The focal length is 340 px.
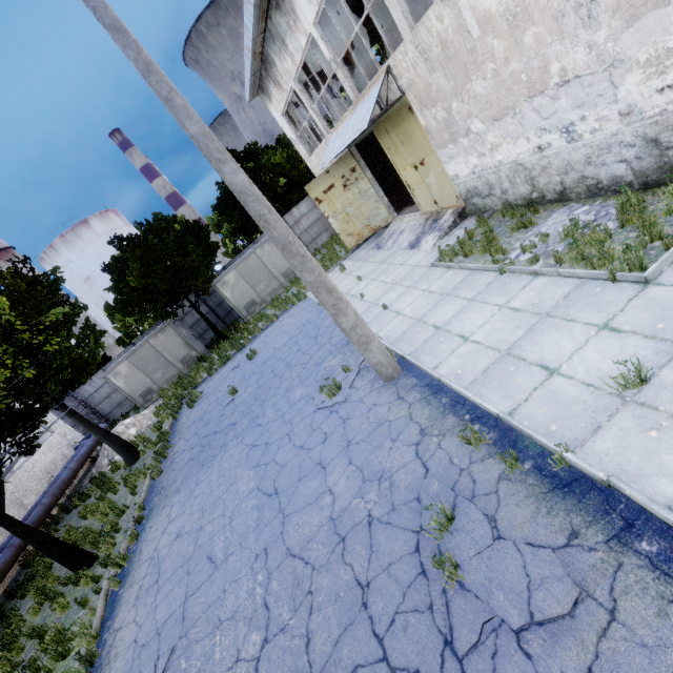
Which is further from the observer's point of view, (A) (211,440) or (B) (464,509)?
(A) (211,440)

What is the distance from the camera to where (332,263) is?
1895 centimetres

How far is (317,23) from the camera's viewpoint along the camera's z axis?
11500 millimetres

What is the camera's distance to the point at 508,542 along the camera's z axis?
3.67 meters

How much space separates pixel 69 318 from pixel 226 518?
1189 cm

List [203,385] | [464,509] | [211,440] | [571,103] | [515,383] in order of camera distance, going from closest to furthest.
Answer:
[464,509] → [515,383] → [571,103] → [211,440] → [203,385]

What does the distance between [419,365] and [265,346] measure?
10.3 meters

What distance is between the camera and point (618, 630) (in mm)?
2752

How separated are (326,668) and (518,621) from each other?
7.56 ft

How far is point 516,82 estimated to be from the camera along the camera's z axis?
24.2 feet

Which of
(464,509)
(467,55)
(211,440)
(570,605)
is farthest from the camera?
(211,440)

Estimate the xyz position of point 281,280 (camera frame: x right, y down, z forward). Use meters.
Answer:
(-3.80, -3.88, 23.19)

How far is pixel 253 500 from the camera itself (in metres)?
7.26

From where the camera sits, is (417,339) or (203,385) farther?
(203,385)

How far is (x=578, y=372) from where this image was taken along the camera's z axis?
4707 mm

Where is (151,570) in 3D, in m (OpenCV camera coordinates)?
(-4.22, 5.35, 7.69)

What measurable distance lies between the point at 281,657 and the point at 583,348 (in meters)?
5.90

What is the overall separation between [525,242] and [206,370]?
1667cm

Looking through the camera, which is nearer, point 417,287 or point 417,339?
point 417,339

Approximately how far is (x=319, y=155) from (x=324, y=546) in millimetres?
19053

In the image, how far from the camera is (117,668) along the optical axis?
6031 mm

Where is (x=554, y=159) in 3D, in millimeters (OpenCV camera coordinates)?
(5134, -4169, 7918)

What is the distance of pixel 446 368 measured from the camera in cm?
654
